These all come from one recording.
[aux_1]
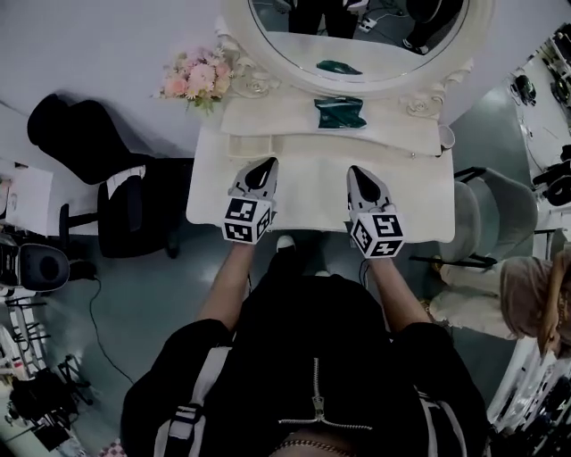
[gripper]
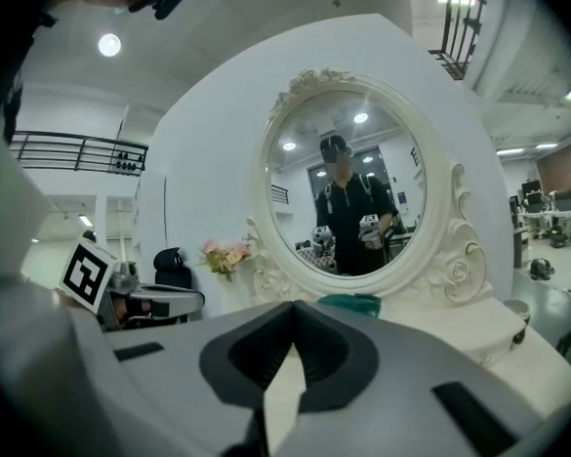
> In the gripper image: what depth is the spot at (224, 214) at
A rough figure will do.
Roughly 62 centimeters
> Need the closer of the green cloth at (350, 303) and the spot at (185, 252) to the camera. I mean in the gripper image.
The green cloth at (350, 303)
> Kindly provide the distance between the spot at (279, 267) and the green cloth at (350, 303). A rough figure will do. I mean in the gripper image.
Roughly 22 centimeters
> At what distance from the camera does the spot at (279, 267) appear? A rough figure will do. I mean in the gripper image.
Roughly 44 centimeters
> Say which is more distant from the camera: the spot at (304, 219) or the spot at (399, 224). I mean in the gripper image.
The spot at (304, 219)
